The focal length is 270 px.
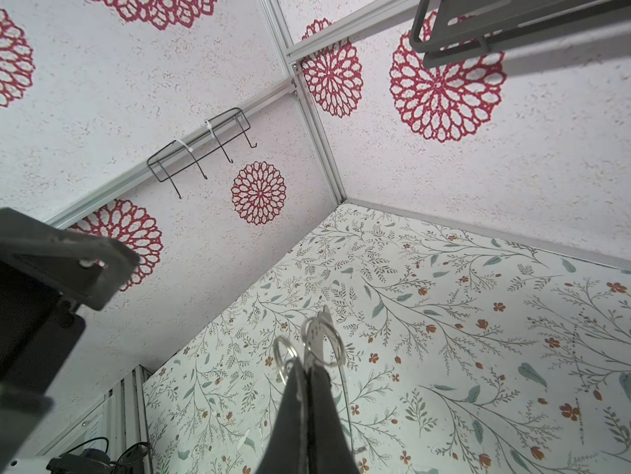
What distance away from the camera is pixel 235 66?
2.092 ft

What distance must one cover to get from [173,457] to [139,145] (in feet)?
1.860

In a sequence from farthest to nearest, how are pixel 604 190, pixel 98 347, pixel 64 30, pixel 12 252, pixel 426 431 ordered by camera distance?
pixel 98 347
pixel 64 30
pixel 604 190
pixel 426 431
pixel 12 252

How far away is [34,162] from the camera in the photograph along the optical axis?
475 mm

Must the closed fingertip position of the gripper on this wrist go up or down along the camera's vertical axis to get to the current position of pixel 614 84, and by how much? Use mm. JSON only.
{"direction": "up", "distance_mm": 226}

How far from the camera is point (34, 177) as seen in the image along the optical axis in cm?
48.0

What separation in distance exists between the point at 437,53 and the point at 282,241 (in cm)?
60.3

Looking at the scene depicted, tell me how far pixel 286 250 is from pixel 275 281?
170mm

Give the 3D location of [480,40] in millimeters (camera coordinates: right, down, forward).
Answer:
(190, -213, 305)

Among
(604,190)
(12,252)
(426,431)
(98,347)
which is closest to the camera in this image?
(12,252)

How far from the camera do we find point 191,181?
2.103 ft

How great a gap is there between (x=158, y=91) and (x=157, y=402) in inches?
24.47

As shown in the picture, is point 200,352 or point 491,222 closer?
point 491,222

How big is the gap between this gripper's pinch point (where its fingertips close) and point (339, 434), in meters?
0.031

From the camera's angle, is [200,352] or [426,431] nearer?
[426,431]

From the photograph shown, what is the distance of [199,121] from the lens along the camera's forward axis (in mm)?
620

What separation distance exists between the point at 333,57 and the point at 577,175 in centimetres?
51.4

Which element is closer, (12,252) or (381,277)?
(12,252)

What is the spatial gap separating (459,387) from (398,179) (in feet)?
1.504

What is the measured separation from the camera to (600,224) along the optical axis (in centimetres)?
43.2

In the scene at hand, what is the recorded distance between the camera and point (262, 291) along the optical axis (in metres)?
0.692

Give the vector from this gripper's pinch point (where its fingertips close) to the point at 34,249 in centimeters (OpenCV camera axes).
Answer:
(-11.8, -4.3, 1.5)

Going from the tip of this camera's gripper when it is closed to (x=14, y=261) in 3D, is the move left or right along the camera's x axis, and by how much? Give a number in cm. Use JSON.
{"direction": "left", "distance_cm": 13.4}

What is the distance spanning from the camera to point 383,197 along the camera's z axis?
0.772 m

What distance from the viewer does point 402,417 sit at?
37.2cm

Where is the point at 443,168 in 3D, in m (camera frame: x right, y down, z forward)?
(0.276, -0.140, 0.576)

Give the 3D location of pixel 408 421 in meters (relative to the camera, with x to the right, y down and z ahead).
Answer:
(0.125, 0.232, 0.367)
